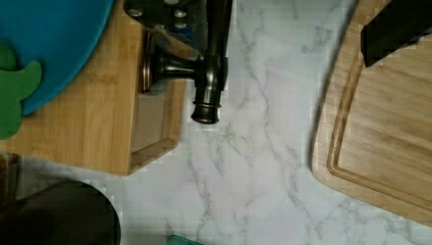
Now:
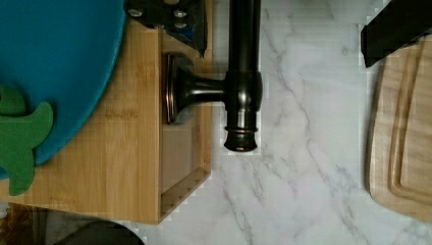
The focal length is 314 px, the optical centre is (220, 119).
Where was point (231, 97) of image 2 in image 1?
[200, 75]
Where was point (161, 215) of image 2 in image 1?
[130, 169]
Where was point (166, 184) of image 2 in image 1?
[137, 144]
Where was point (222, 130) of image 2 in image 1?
[191, 105]
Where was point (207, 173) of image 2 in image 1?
[174, 143]
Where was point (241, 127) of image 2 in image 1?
[207, 102]
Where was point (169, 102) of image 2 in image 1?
[145, 75]
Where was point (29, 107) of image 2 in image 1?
[19, 64]
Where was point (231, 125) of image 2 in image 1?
[198, 100]
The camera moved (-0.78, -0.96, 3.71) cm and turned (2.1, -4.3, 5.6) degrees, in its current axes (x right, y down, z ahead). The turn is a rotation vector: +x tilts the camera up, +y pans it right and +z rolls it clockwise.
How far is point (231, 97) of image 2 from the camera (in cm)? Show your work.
Match in image 1: (200, 75)
Lens distortion: small
With the camera's turn undone = (200, 75) rotated by (-2.1, 4.3, -5.6) degrees = (220, 88)
Shift in x = 220 - 231 = -11 px
Pixels from centre = 220 - 220 = 0 px
Depth = (focal length * move right - pixels from centre * move ahead) / shift = (314 * (-0.78) - 0 * 3.71) / (-11) = (-244.92 - 0) / (-11) = -244.92 / (-11) = 22.3 cm
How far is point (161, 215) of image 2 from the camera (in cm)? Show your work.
Match in image 1: (130, 169)
Lens distortion: small
With the camera's turn undone = (130, 169) rotated by (-2.1, 4.3, -5.6) degrees = (160, 187)
Shift in y = 187 - 215 = -28 px
Pixels from centre = 187 - 119 = 68 px
Depth = (focal length * move down - pixels from centre * move ahead) / shift = (314 * (-0.96) - 68 * 3.71) / (-28) = (-301.44 - 252.28) / (-28) = -553.72 / (-28) = 19.8 cm
